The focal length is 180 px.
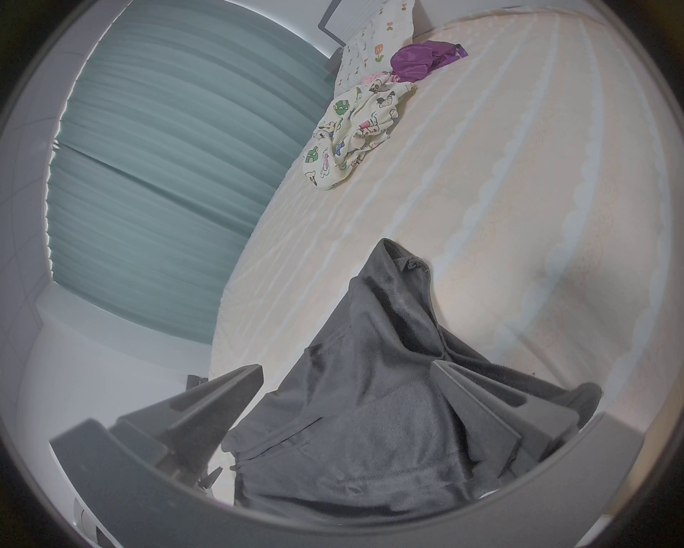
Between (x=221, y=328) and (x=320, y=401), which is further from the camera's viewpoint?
(x=221, y=328)

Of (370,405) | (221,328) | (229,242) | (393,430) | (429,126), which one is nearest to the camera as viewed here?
(393,430)

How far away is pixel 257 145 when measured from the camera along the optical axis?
1.16 m

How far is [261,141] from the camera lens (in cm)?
116.0

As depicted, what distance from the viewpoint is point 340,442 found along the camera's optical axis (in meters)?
0.14

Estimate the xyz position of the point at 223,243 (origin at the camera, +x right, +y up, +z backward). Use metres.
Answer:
(-1.064, 0.280, -1.486)

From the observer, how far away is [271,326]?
0.36 meters

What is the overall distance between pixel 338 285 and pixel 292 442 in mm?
214

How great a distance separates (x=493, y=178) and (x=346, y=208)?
216mm

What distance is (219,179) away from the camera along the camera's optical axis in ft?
3.92

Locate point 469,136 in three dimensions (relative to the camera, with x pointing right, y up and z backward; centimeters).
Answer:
(14.7, 15.8, -15.1)

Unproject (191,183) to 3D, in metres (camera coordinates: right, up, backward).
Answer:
(-1.187, 0.717, -1.110)

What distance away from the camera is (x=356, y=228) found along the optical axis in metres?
0.25

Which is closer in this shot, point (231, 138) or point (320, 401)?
point (320, 401)

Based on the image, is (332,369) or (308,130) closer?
(332,369)

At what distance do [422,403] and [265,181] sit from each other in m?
1.65

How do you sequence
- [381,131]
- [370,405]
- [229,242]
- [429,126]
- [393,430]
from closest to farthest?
[393,430] → [370,405] → [429,126] → [381,131] → [229,242]

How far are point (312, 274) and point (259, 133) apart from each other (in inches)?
57.66

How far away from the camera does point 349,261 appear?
0.24m

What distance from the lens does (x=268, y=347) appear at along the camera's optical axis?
0.34 metres

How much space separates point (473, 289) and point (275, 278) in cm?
42.0

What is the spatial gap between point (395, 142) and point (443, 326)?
290 mm

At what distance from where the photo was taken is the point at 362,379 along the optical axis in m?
0.14
